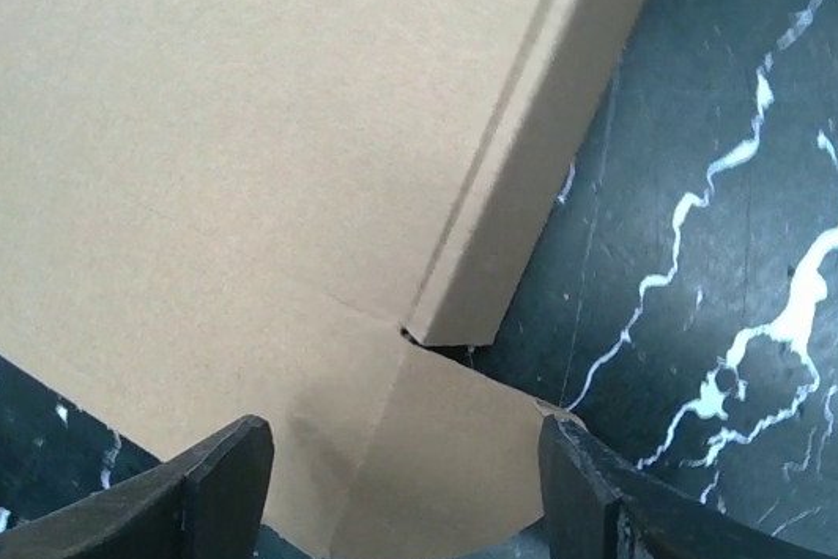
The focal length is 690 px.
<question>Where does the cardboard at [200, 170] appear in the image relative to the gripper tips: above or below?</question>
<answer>In the image, the cardboard at [200, 170] is above the gripper tips.</answer>
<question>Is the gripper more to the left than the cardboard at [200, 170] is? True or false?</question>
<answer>false</answer>
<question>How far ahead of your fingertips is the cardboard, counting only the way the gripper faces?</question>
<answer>About 6.2cm, forward only.</answer>
